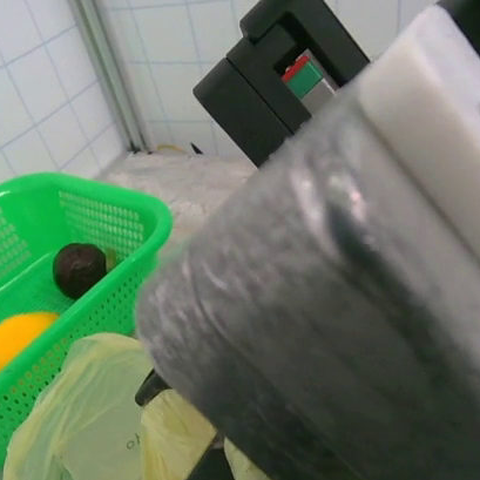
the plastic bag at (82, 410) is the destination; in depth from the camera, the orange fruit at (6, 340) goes closer
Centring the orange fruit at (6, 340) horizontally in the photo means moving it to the right.
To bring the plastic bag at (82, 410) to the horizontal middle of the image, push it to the right.
